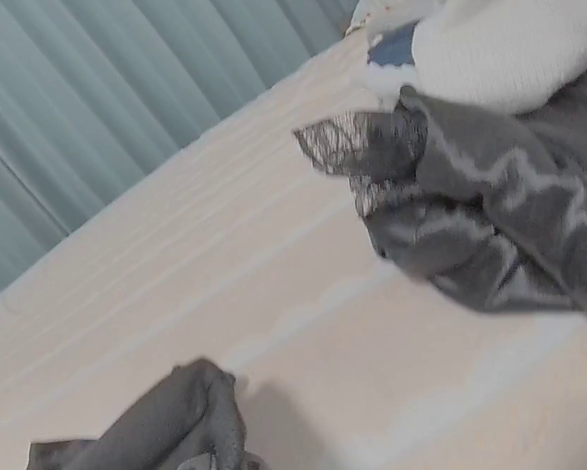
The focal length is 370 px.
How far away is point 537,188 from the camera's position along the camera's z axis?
4.23 inches

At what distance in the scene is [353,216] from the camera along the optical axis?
224 millimetres

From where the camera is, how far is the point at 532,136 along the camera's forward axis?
0.383ft

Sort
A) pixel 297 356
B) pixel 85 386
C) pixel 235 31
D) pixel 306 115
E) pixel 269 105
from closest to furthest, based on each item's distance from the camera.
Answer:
1. pixel 297 356
2. pixel 85 386
3. pixel 306 115
4. pixel 269 105
5. pixel 235 31

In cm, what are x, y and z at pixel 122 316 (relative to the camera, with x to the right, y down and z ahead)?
(-14.5, 6.9, 28.4)

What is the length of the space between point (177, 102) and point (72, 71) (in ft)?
1.36

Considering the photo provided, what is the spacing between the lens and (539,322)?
112 mm

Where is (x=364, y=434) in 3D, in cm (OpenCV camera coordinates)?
(2.6, 6.4, 11.1)

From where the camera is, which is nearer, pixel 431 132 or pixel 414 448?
pixel 414 448

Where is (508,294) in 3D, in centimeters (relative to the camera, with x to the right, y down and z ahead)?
(7.5, 1.9, 12.0)

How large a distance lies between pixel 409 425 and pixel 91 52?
1459 mm

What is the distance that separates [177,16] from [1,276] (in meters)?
1.36

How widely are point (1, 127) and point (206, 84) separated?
2.723 feet

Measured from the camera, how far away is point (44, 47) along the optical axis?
1.07 meters

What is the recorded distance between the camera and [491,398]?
0.332 feet

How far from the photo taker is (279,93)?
0.81 m

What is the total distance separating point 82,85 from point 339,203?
4.343 feet

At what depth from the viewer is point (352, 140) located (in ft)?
0.49

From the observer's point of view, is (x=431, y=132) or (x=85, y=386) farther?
(x=85, y=386)

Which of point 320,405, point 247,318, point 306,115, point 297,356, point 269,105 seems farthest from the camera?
point 269,105

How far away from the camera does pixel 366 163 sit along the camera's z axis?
152 mm

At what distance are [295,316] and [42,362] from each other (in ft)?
0.94

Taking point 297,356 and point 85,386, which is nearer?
point 297,356
